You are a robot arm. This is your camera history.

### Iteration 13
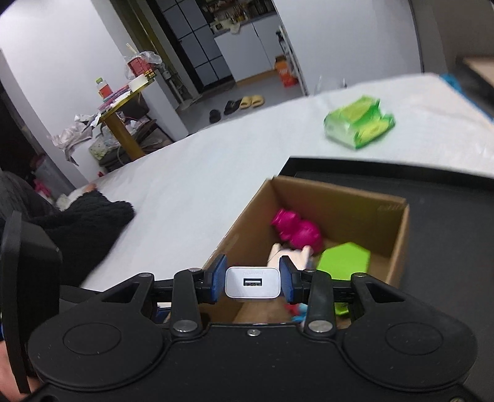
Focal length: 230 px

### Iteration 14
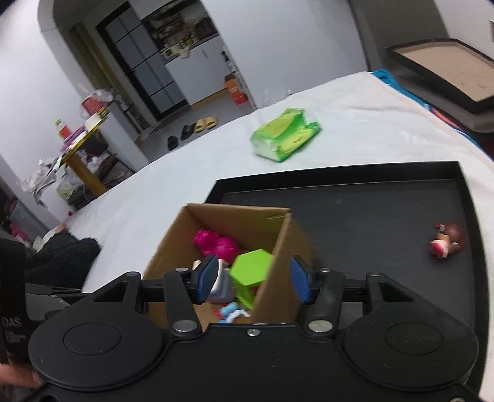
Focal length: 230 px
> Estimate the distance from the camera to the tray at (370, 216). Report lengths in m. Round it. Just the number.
0.3
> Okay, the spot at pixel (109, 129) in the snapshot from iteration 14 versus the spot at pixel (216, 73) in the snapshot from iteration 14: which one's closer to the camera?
spot at pixel (109, 129) in the snapshot from iteration 14
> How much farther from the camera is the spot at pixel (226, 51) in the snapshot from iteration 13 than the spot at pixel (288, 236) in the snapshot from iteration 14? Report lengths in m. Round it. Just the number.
2.0
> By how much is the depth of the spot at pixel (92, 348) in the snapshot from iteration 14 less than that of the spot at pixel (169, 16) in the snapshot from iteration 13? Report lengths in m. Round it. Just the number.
2.2
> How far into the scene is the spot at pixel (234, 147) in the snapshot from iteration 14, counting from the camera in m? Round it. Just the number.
0.6
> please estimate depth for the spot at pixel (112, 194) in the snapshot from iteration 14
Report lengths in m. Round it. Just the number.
0.8
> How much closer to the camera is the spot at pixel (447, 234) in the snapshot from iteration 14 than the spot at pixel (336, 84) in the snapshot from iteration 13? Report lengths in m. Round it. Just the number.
1.1
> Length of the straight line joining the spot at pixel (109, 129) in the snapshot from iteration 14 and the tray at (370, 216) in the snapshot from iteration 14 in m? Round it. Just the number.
1.9
